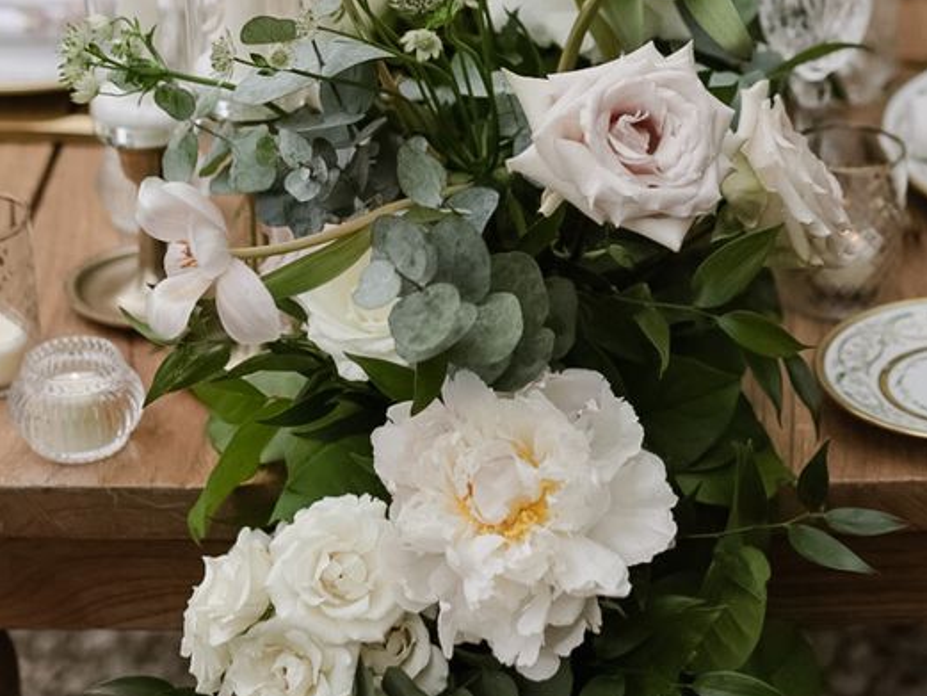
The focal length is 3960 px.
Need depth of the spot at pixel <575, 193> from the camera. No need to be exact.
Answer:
Around 190 cm.
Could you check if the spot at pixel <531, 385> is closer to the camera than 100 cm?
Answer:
No.
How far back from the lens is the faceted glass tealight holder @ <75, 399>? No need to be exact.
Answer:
Around 211 cm.
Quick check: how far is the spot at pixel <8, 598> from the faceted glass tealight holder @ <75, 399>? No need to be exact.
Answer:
Around 13 cm.
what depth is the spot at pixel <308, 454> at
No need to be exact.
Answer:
Around 203 cm.
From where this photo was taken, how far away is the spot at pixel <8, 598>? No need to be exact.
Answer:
Around 215 cm.
